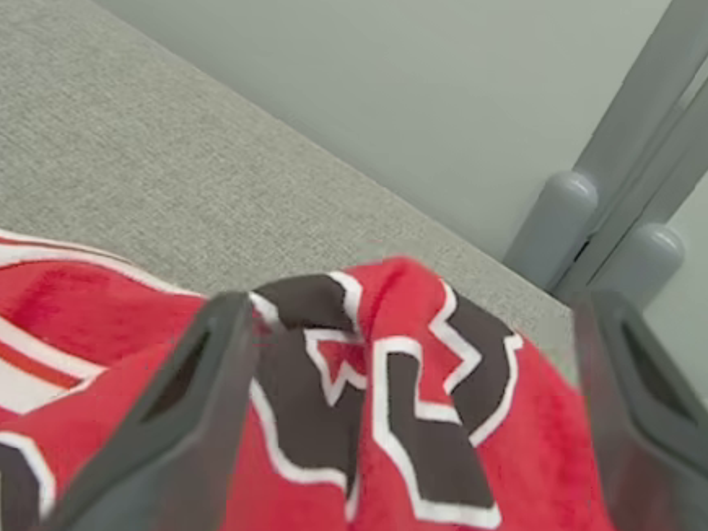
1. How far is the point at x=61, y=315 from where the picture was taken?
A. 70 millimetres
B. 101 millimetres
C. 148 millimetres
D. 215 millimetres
D. 215 millimetres
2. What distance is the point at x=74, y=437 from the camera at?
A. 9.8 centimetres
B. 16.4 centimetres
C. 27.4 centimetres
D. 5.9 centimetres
B. 16.4 centimetres
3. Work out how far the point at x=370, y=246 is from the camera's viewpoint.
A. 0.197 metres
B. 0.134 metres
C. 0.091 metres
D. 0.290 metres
D. 0.290 metres
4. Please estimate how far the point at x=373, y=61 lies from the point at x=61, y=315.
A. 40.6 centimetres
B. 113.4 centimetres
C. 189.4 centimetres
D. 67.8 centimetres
A. 40.6 centimetres
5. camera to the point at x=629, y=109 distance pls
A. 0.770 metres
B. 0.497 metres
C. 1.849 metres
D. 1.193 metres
B. 0.497 metres
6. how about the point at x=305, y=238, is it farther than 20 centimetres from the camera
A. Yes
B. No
A. Yes
